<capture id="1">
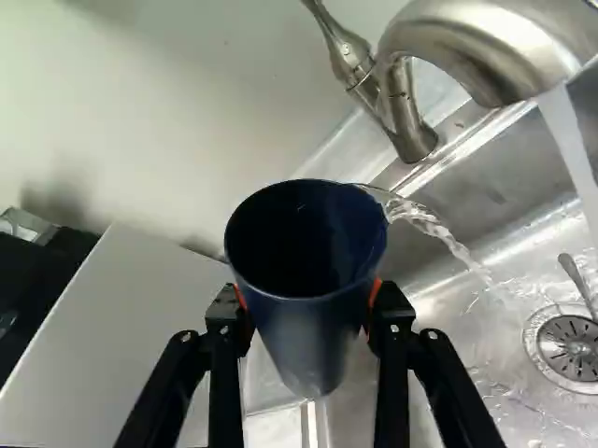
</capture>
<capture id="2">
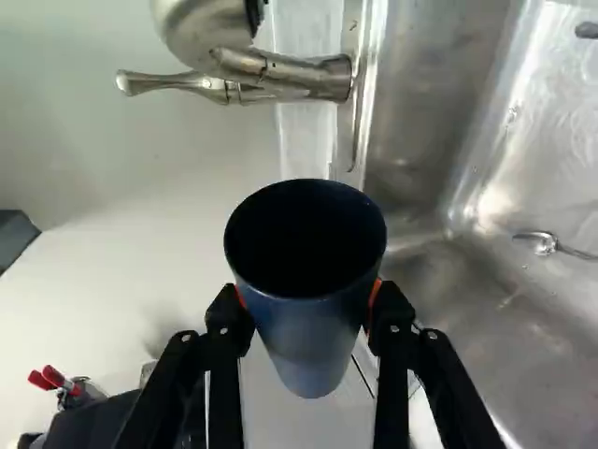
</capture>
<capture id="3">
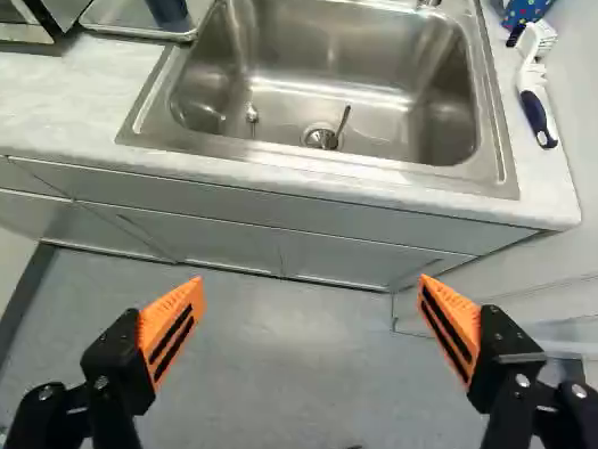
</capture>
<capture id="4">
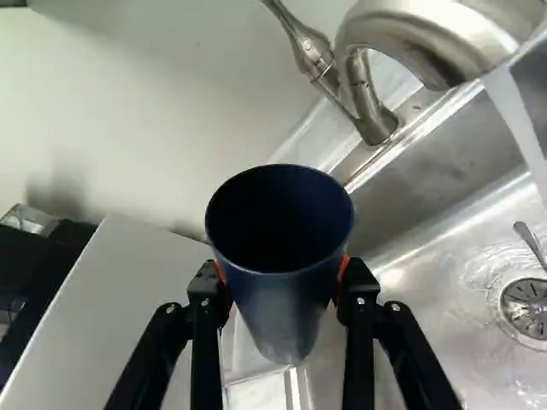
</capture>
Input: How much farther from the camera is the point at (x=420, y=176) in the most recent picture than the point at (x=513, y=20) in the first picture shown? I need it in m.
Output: 0.230 m
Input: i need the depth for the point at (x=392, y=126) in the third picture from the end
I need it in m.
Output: 0.294 m
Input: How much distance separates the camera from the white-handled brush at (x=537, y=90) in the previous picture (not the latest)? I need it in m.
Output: 0.438 m
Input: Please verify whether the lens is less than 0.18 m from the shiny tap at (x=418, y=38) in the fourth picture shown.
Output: Yes
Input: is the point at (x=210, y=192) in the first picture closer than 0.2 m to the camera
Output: No
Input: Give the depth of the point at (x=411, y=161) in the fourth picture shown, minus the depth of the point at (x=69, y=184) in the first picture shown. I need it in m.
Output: -0.144 m
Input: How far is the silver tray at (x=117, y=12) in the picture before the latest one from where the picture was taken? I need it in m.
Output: 0.494 m
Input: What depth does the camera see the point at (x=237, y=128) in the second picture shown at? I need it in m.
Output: 0.387 m
